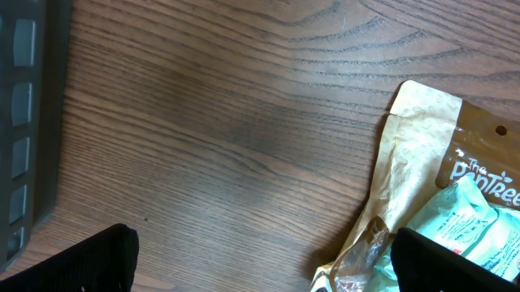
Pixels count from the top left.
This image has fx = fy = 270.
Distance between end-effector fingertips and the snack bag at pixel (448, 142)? roughly 16.9 centimeters
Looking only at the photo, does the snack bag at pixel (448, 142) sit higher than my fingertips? yes
